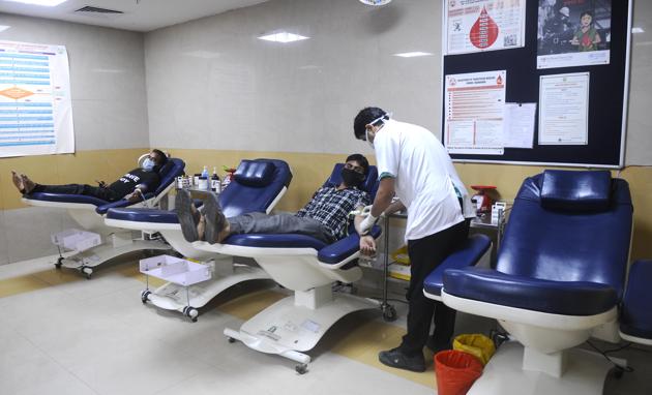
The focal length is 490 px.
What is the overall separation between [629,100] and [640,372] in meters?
1.38

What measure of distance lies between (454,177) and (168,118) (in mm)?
3704

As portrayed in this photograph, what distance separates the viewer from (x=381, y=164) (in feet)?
7.59

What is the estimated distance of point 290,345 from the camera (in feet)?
8.42

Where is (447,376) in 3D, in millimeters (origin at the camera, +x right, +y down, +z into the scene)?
(509, 752, 2039)

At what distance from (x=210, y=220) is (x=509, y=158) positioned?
1.81m

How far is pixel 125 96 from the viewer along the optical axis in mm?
5258

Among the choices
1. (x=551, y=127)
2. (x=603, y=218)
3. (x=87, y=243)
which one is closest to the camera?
(x=603, y=218)

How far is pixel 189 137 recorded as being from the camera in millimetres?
4992

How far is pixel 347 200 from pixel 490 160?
36.5 inches

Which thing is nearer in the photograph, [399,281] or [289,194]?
[399,281]

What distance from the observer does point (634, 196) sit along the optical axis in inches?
102

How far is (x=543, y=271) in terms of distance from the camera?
2242 mm

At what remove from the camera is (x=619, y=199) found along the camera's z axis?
7.47 ft

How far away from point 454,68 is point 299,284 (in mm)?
1675

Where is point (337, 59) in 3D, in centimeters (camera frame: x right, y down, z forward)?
(9, -105, 370)

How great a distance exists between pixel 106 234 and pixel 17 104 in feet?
4.83

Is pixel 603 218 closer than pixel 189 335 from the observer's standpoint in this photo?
Yes

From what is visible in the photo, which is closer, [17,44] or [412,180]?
[412,180]

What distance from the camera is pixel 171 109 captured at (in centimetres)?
515

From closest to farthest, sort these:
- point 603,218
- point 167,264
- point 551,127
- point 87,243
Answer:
point 603,218 < point 551,127 < point 167,264 < point 87,243

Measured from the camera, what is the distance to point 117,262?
447 centimetres

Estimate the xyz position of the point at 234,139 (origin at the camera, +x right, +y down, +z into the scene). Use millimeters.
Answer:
(-856, -547, 4551)
